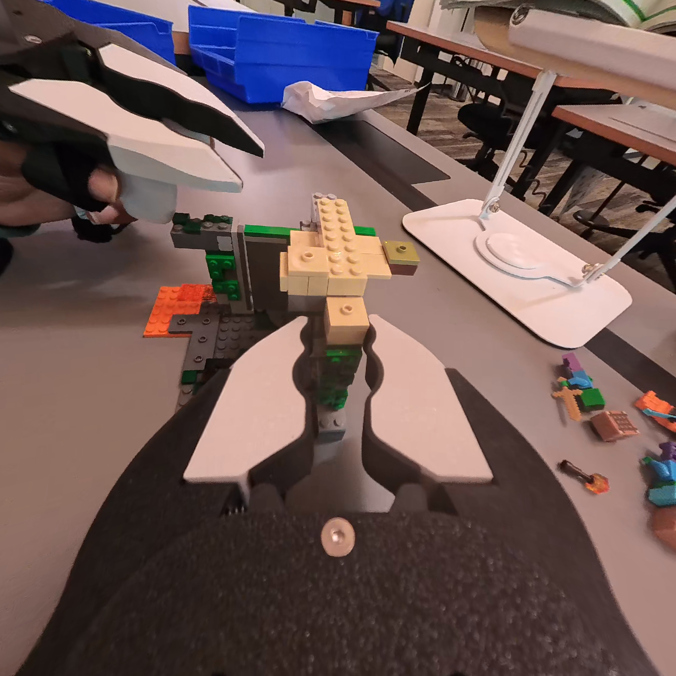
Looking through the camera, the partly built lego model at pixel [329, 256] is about 4.8 in away.
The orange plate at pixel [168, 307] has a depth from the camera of 8.3 in.
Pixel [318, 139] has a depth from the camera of 18.6 in.
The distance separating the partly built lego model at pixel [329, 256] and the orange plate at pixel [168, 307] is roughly 6.0 in.
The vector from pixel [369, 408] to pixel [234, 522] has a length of 1.6 in.
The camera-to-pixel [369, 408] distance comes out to 3.1 in.
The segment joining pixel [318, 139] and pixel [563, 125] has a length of 66.3 in.
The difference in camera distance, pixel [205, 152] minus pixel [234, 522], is 3.5 in.
